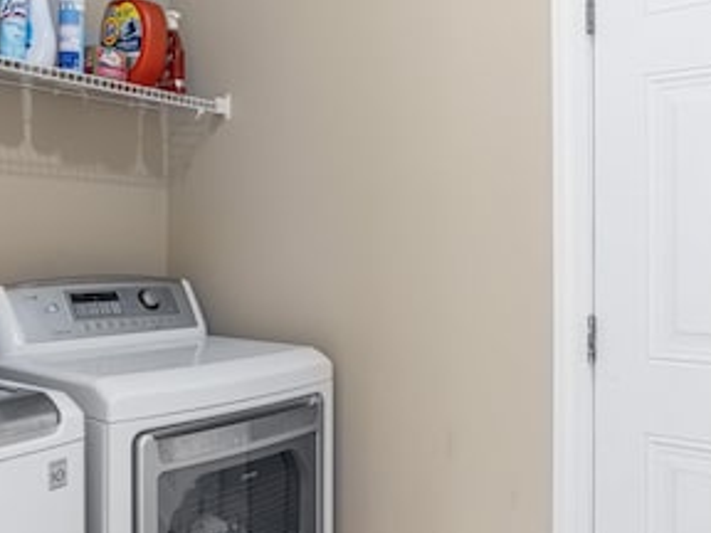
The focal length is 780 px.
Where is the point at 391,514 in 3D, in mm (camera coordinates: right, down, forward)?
(94, 667, 2116)

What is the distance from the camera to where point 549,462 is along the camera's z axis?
1.84m

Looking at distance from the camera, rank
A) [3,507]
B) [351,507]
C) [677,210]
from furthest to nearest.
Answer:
[351,507] > [677,210] > [3,507]

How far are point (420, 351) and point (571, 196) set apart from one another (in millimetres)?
567

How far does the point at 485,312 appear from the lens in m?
1.94

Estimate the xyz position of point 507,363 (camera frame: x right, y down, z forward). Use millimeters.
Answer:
(366, 235, 1905)

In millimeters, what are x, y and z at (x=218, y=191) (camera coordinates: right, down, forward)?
(-452, -249, 2533)

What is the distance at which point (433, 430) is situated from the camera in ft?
6.66

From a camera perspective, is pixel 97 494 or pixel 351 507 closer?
pixel 97 494

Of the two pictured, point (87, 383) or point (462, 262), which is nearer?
point (87, 383)

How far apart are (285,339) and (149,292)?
1.40 ft

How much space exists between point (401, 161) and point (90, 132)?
1048 millimetres

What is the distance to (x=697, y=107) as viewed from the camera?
165 cm

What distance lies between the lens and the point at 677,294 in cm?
169

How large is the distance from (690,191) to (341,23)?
3.49ft

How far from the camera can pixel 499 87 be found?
190 cm

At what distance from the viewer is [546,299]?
6.03 feet

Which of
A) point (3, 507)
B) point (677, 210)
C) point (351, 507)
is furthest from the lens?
point (351, 507)

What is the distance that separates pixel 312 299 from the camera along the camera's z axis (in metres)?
2.28

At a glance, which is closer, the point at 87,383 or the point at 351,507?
the point at 87,383

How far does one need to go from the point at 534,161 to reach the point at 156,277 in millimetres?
1256

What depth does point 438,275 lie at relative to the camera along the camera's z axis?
2.02 meters

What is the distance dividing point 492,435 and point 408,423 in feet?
0.80
